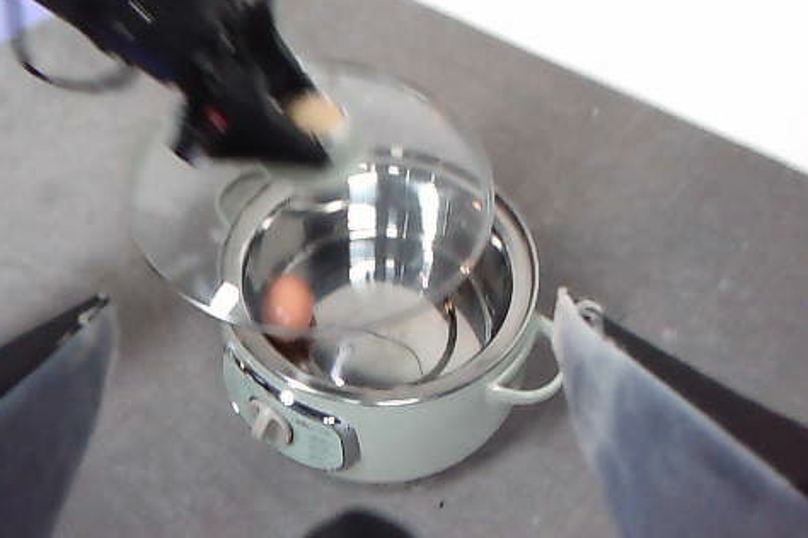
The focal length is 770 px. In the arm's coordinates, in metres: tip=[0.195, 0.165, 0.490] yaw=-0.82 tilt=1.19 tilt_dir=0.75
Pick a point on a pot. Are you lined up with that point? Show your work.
Pot: pixel (389, 424)
Spot straight below the gripper: below the picture
Error right in the picture: about 0.036 m
Error up in the picture: about 0.172 m
Picture right, in the arm's axes = (cos(yaw), sin(yaw)) = (cos(-0.82), sin(-0.82)) = (0.682, -0.731)
Picture up, in the arm's axes = (-sin(yaw), cos(yaw)) = (0.731, 0.682)
Move = error right * picture right + error up * picture up = 0.036 * (0.682, -0.731) + 0.172 * (0.731, 0.682) = (0.150, 0.091) m
Goal = tip + move = (0.195, 0.165) + (0.150, 0.091) = (0.345, 0.256) m
Length of the move = sqrt(0.150^2 + 0.091^2) = 0.175 m
Lined up (within 0.02 m)? 0.175 >= 0.02, so no
